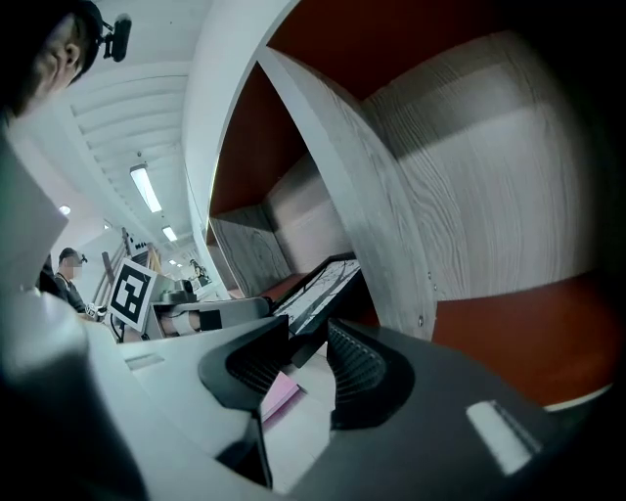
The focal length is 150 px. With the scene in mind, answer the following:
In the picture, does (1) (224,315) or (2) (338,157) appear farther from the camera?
(1) (224,315)

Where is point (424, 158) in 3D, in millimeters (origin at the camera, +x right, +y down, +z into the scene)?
(112, -89, 113)

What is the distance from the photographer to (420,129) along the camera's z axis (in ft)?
0.337

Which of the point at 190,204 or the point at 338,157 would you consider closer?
the point at 338,157

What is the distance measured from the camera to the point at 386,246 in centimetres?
6.5

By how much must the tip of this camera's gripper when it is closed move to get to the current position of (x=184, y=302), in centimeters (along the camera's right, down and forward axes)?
(-15.3, 1.7, 3.9)

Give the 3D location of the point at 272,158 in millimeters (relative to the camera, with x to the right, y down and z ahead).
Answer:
(-56, -128, 190)

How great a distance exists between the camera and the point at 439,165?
10.6cm

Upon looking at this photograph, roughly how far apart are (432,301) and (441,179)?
0.129 metres

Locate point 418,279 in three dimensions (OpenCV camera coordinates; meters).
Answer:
(0.080, 0.024, 0.096)

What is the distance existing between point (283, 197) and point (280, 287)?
0.623 feet

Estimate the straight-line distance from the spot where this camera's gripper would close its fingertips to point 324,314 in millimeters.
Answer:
17

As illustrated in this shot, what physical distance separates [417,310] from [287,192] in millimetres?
270

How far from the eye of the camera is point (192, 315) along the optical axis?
0.378ft

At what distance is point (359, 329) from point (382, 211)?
6.7 cm

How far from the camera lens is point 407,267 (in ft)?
0.267

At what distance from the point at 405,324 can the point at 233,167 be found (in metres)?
0.237

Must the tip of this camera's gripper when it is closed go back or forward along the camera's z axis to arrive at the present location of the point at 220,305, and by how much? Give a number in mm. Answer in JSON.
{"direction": "forward", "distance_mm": 23}

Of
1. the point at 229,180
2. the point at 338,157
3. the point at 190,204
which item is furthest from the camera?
the point at 190,204

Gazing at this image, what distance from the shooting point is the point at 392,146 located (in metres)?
0.128

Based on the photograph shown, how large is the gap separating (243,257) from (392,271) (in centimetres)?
30.7

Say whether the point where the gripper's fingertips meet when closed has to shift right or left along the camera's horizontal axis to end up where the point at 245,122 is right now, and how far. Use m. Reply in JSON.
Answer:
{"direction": "left", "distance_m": 0.054}

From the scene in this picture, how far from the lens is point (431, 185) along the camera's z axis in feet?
0.389

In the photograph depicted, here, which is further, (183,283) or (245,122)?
(183,283)

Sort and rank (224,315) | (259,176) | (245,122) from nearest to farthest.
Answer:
(245,122) < (224,315) < (259,176)

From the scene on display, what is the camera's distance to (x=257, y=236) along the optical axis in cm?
33.8

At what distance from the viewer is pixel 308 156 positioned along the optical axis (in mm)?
212
